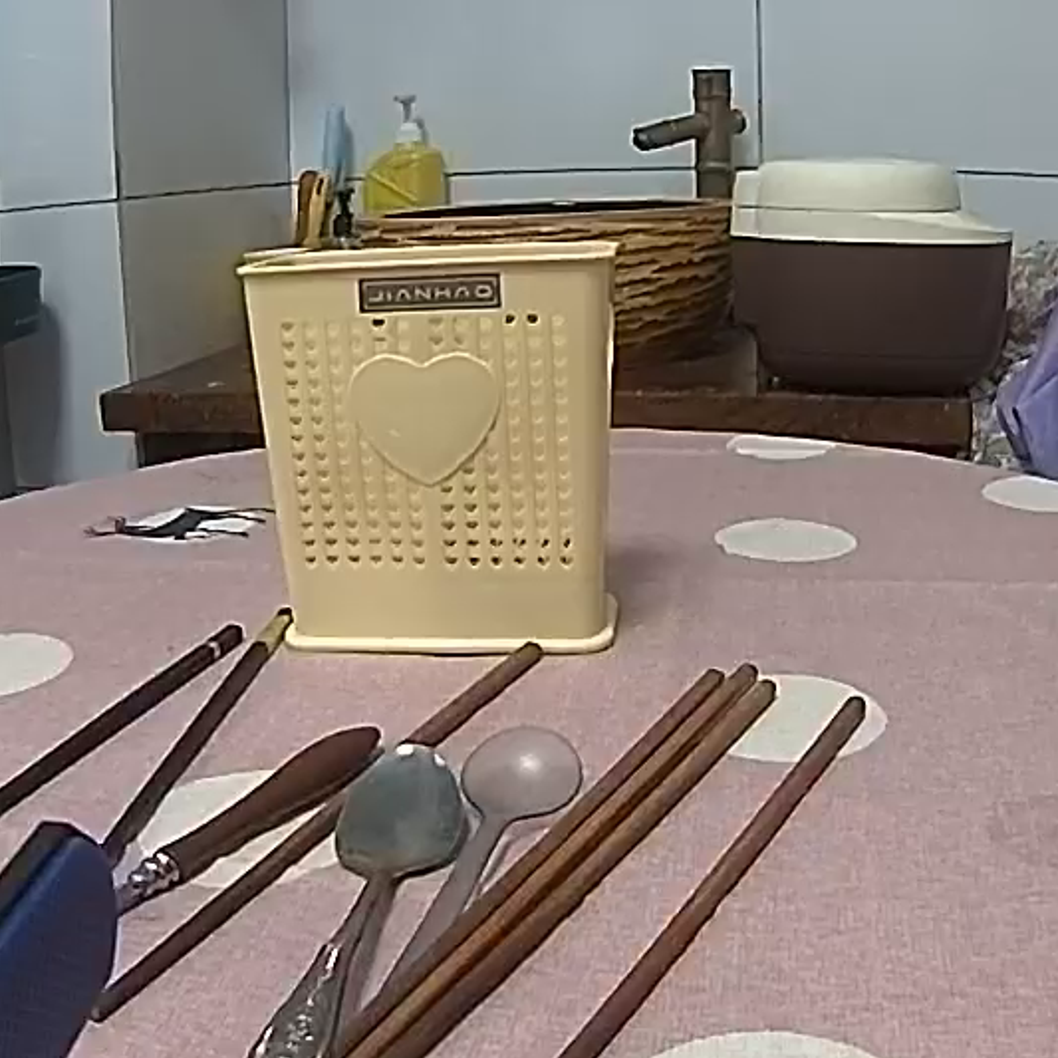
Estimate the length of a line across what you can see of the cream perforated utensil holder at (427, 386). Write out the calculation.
True size ~ 13.1 cm
Edges: (269, 448), (607, 446)
Size in the image = sqrt((607 - 269)**2 + (448 - 446)**2) = 338 px
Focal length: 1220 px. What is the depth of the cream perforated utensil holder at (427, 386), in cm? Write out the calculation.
Depth = focal length * true size / size in the image = 1220 * 13.1 / 338 = 47.3 cm
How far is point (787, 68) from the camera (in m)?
1.36
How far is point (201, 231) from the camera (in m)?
1.28
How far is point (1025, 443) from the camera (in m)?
0.93
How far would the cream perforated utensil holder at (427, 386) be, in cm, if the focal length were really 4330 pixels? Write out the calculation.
Depth = focal length * true size / size in the image = 4330 * 13.1 / 338 = 167.8 cm
